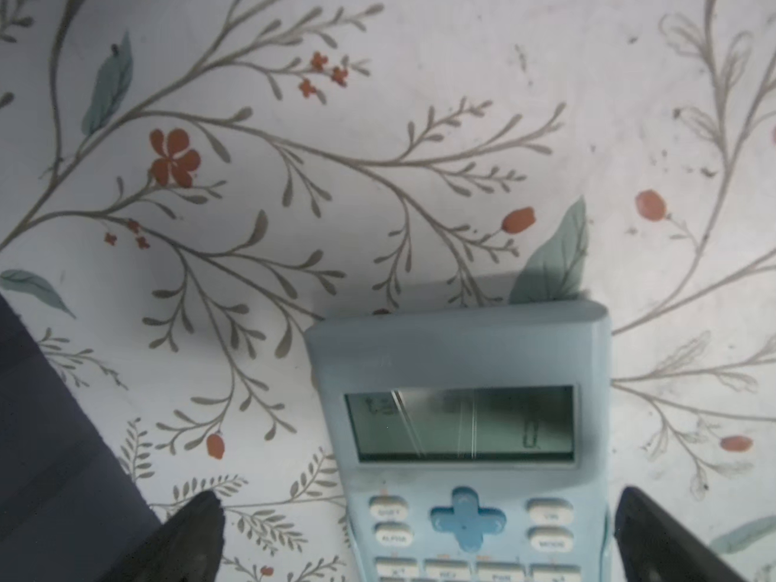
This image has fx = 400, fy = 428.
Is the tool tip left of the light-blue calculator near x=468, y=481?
yes

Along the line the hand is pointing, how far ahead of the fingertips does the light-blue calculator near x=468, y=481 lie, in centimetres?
1.5 centimetres

